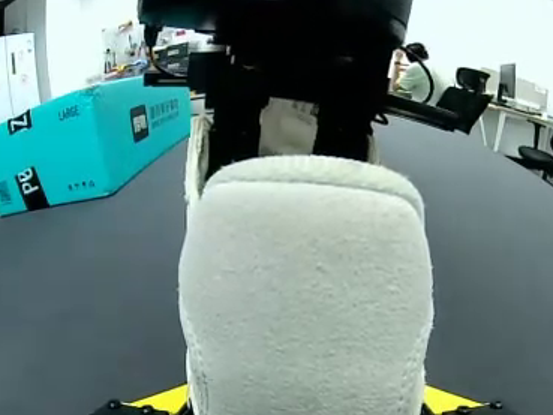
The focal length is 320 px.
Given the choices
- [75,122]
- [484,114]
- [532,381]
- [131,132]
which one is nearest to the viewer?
[532,381]

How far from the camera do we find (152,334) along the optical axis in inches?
6.78

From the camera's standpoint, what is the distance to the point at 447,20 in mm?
2514

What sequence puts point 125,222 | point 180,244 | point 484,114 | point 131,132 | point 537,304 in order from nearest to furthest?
1. point 537,304
2. point 180,244
3. point 125,222
4. point 131,132
5. point 484,114

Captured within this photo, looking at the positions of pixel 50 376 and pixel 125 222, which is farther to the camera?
pixel 125 222

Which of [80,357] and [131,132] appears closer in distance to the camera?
[80,357]

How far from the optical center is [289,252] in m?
0.063

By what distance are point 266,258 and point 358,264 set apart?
1.9 centimetres

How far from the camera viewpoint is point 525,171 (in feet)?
1.503

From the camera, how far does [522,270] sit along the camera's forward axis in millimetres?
203

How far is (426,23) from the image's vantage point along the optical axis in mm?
2557

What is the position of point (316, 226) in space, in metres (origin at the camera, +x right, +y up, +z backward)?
(0.008, -0.004, -0.063)

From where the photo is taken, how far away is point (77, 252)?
273mm

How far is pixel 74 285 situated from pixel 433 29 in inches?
137.50

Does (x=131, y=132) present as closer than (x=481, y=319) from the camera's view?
No

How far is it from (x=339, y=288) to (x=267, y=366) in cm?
2.3

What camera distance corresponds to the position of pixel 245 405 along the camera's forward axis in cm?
6.0

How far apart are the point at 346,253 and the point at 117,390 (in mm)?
152

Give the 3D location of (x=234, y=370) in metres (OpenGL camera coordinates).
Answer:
(-0.010, -0.034, -0.061)

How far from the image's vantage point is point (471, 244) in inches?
9.47

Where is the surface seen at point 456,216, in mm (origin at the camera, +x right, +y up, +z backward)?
(184, -3, -290)

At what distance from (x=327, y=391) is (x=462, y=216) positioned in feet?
0.981

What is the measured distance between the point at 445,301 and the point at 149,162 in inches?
19.39
